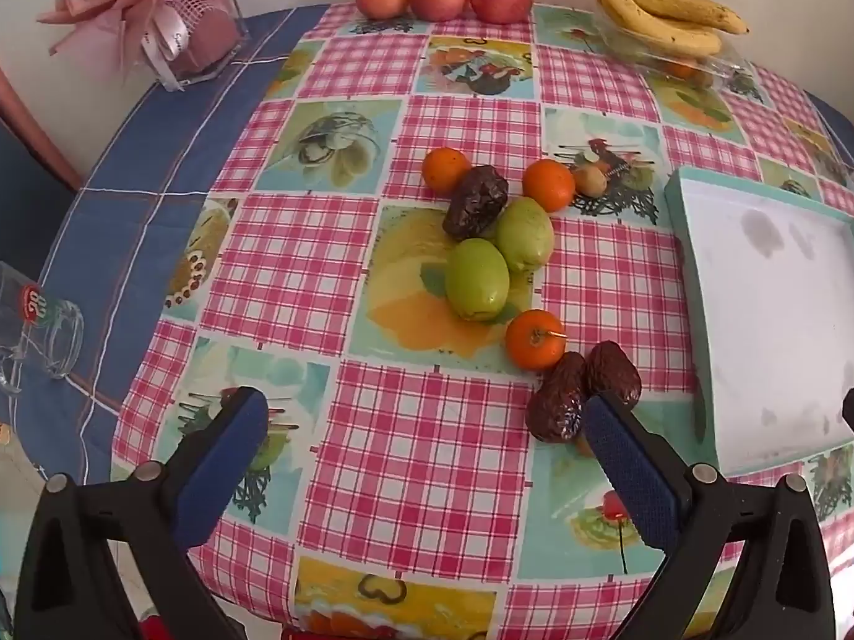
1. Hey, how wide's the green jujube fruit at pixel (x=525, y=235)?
3.8 cm, roughly.
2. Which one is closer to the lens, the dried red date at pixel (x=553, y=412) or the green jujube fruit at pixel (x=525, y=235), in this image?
the dried red date
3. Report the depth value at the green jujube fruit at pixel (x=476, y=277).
About 21.8 cm from the camera.
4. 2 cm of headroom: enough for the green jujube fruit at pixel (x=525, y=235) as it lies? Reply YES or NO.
NO
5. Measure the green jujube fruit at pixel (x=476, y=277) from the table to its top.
It stands 3.2 cm high.
